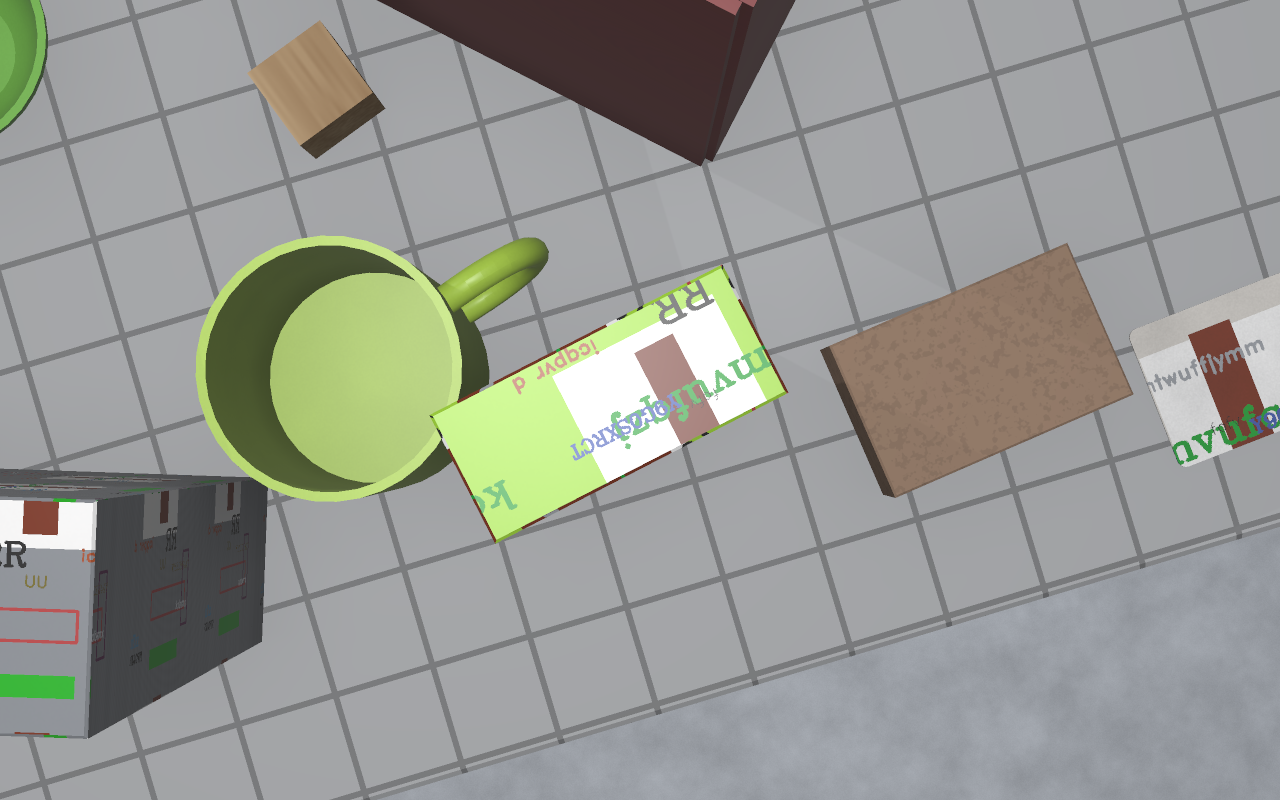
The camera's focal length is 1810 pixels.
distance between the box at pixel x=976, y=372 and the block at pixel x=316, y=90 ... 9.9 inches.
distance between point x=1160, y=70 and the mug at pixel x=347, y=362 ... 12.5 inches.
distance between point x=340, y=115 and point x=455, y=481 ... 5.4 inches.
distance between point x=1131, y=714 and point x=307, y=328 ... 42.4 inches.
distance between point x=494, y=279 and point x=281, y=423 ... 5.0 inches.
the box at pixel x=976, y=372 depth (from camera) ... 24.8 inches.
